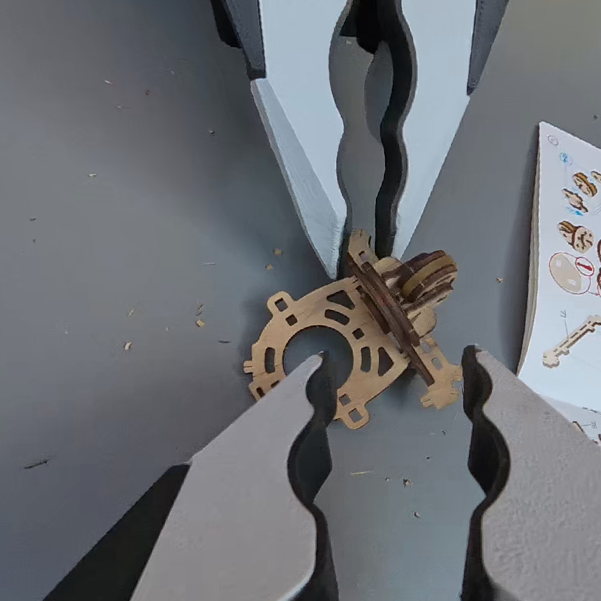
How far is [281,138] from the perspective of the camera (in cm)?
17.0

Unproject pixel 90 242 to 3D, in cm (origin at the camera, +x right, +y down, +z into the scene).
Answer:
(-6.7, -1.5, 20.1)

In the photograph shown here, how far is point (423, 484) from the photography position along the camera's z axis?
0.176 meters

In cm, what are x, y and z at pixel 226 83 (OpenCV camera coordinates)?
(-2.5, -8.4, 24.4)

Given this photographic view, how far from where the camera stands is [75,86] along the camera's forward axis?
0.753 ft

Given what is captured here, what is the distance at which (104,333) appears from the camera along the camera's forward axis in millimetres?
186

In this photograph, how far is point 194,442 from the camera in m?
0.173

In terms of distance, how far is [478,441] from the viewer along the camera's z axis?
0.323 ft

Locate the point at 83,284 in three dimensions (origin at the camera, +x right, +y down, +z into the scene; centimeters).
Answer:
(-6.8, -0.1, 19.4)

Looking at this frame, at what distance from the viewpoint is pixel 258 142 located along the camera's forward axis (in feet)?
0.766

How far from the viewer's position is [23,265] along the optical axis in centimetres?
19.3

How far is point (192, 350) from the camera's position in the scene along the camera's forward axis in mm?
188
